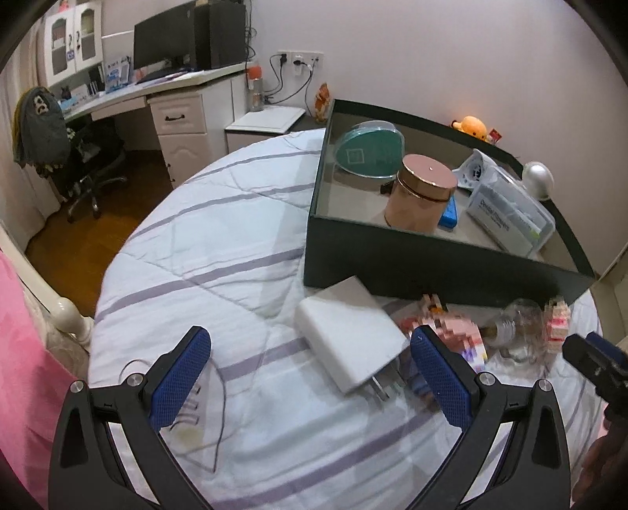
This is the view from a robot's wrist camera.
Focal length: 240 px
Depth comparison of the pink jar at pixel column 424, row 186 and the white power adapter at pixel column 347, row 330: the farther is the pink jar.
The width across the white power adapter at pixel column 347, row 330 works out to 4.0 centimetres.
